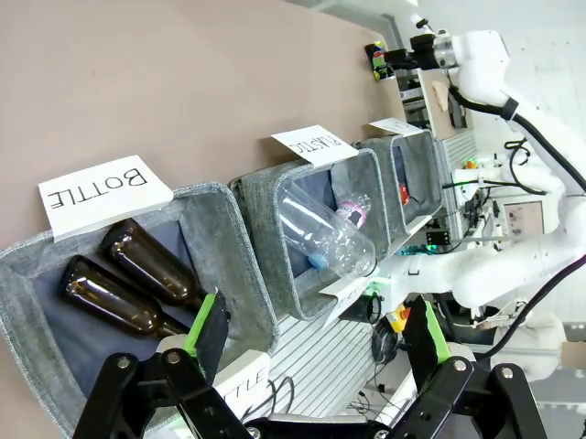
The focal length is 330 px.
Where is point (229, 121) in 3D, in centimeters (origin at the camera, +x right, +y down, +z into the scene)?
(-11.6, -19.1, 51.6)

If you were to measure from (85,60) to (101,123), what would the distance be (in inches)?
3.95

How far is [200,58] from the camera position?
481 millimetres

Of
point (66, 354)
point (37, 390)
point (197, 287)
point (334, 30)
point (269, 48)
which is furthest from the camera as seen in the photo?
point (334, 30)

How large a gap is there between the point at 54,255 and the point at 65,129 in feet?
0.509

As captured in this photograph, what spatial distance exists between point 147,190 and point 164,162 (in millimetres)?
109

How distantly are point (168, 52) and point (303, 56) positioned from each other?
0.353 meters

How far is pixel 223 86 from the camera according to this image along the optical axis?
513 millimetres

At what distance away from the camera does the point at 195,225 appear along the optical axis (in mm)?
441

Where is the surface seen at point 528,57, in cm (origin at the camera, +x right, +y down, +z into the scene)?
(187.2, -146.8, 195.2)

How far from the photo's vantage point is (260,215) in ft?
1.550

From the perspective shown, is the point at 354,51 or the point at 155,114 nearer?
the point at 155,114

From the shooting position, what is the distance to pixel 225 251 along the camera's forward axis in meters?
0.431

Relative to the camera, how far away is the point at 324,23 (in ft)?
2.569

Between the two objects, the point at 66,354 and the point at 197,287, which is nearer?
the point at 66,354

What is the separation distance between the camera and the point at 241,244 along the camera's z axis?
0.408 metres

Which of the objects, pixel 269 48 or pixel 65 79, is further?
pixel 269 48

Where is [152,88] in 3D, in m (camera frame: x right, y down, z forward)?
(-0.214, -0.215, 0.414)

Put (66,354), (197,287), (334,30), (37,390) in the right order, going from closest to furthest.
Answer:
(37,390)
(66,354)
(197,287)
(334,30)

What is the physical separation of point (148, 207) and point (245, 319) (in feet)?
0.706

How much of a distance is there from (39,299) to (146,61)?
35.7 cm

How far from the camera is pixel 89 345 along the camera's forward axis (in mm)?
319

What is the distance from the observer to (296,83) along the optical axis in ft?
2.163
